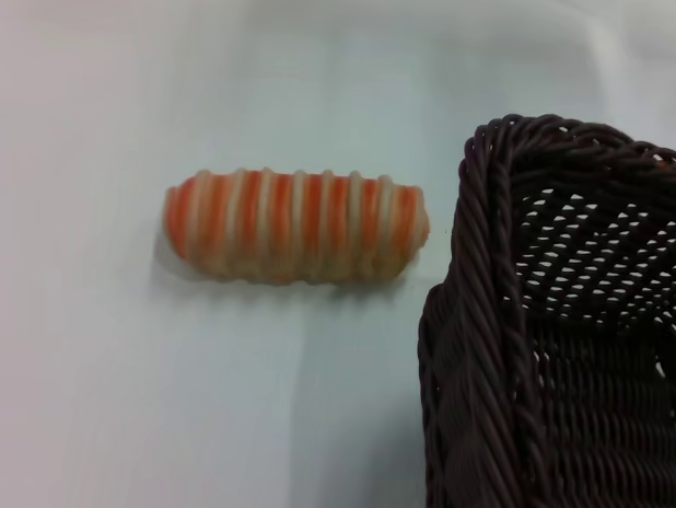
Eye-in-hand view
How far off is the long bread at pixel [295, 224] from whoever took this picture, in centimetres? Close to 33.6 centimetres.
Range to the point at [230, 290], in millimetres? The depth is 367 millimetres.
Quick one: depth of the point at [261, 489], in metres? Around 0.316 metres.
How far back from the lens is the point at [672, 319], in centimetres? The depth is 35.2 centimetres.
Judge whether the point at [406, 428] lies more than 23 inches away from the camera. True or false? False
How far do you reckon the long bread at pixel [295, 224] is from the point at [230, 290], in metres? About 0.061 metres, straight-line.
